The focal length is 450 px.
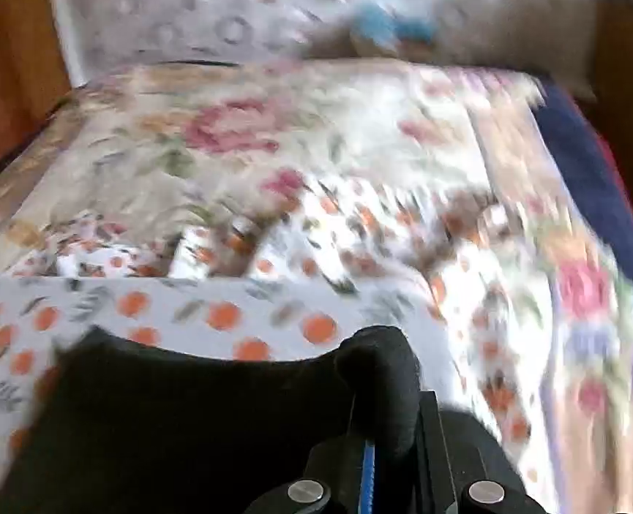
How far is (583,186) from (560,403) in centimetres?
51.9

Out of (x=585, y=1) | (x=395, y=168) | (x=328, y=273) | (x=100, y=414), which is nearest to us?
(x=100, y=414)

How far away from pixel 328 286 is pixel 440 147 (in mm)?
675

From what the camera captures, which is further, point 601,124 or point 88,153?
point 601,124

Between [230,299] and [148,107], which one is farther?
[148,107]

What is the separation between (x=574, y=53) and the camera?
60.79 inches

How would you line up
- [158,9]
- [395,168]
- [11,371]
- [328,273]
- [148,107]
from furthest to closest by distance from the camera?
[158,9], [148,107], [395,168], [328,273], [11,371]

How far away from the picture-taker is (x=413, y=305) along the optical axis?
0.312 m

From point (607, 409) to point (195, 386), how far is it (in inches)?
19.52

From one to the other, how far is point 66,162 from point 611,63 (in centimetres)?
179.7

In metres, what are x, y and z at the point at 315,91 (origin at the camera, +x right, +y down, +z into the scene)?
(-0.013, -0.422, 1.110)

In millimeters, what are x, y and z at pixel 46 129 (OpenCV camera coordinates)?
(-755, -357, 1064)

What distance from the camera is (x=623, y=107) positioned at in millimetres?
1289

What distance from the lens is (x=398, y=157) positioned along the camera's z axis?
0.880 meters

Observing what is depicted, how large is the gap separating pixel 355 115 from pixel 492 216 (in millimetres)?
450

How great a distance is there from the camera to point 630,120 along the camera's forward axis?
1.256 meters

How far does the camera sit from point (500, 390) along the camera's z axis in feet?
1.511

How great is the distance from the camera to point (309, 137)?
953mm

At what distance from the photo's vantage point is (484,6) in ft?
4.939

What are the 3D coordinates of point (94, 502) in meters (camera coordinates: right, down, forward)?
(-0.124, 0.123, 0.195)

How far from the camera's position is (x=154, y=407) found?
224mm

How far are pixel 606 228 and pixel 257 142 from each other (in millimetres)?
722

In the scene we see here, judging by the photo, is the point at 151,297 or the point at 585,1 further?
the point at 585,1
